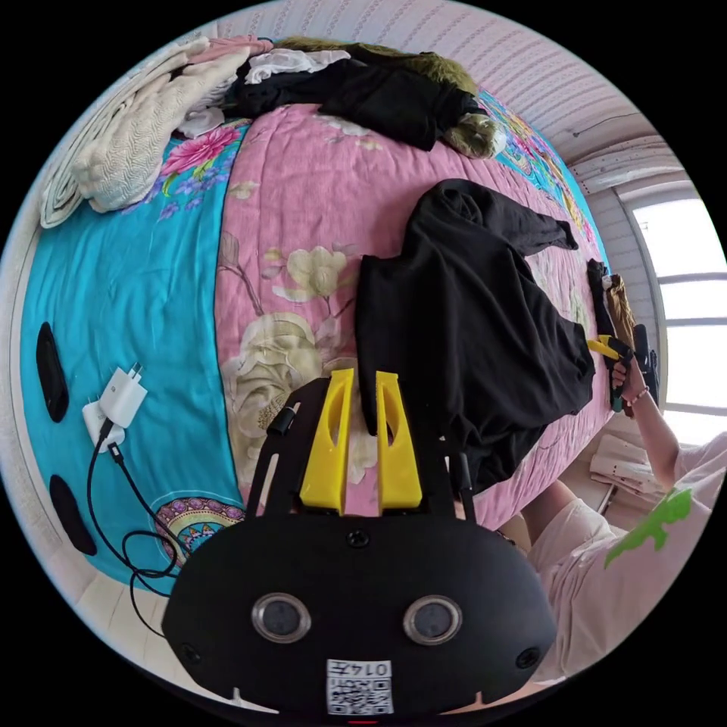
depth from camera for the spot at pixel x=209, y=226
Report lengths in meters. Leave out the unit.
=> 0.154
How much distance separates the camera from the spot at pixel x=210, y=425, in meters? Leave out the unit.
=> 0.165
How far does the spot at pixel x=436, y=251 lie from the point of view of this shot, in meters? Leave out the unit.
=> 0.210
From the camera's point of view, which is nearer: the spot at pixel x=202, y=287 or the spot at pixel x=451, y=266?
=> spot at pixel x=202, y=287
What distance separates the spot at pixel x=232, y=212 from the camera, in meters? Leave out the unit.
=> 0.160
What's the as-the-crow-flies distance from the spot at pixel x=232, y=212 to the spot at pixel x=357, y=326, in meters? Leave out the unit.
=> 0.185
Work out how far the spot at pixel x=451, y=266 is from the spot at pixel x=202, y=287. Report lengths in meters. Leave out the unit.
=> 0.271
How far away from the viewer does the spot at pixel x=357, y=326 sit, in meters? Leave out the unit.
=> 0.203
